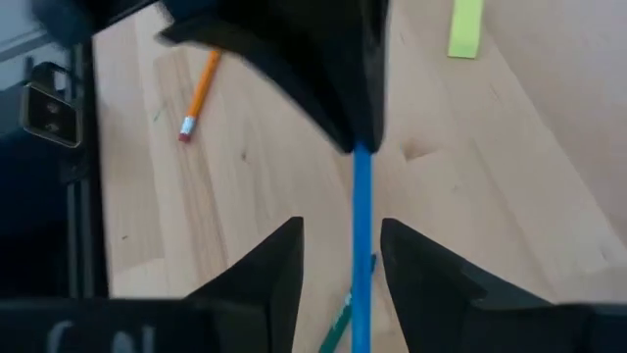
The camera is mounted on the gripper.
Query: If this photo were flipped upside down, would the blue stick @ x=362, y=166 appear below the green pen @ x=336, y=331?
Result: yes
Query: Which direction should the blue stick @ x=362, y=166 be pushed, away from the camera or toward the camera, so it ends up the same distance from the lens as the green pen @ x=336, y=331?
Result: away from the camera
